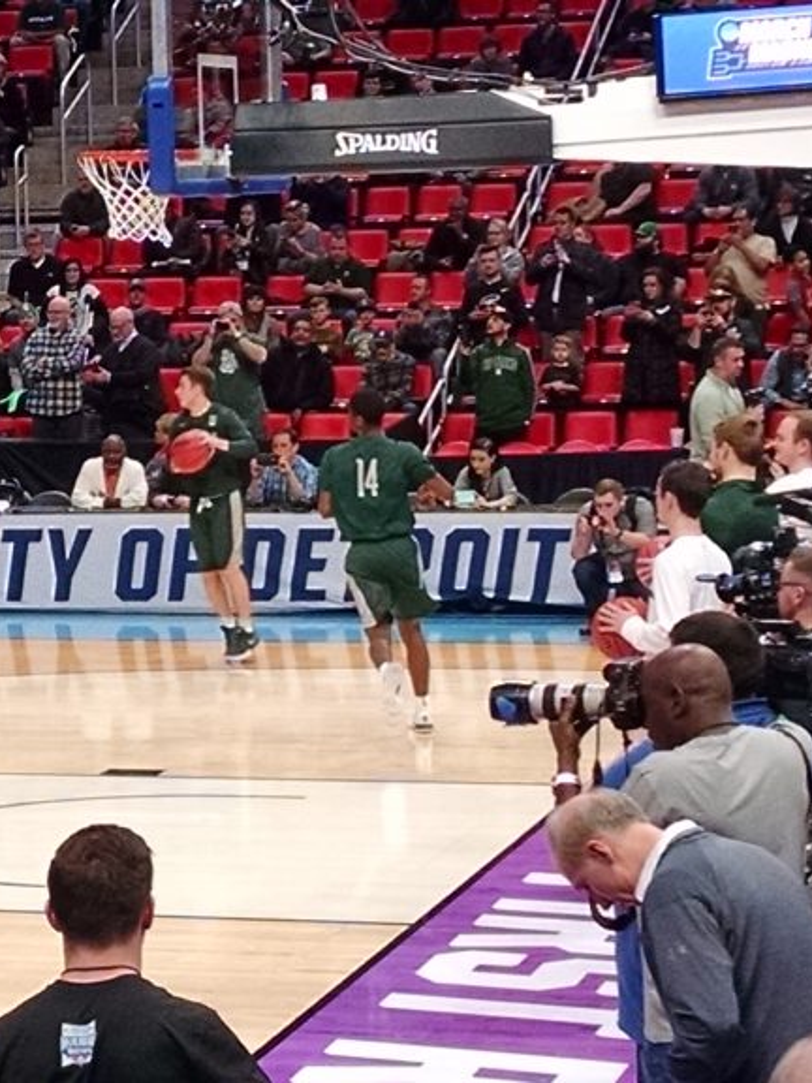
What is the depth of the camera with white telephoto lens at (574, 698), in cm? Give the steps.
Endpoints: (488, 702), (640, 695)
Real size ~ 37.0 cm
Size in pixels = sqrt((640 - 488)**2 + (702 - 695)**2) = 152 px
Focal length ~ 2630 px
Depth = focal length * real size / size in pixels = 2630 * 37.0 / 152 = 640.2 cm
